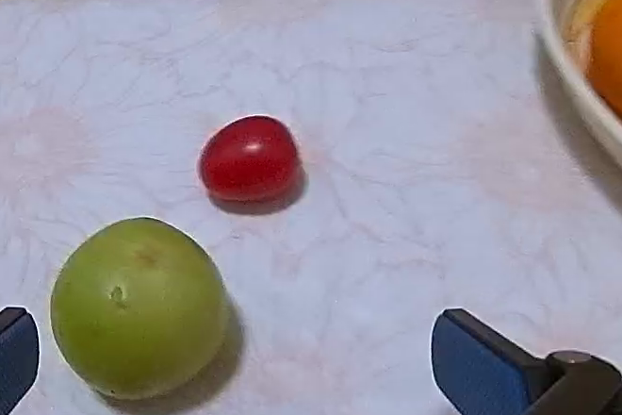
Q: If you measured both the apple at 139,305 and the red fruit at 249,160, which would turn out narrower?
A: the red fruit
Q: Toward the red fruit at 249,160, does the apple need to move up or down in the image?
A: up
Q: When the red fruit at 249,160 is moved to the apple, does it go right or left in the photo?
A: left
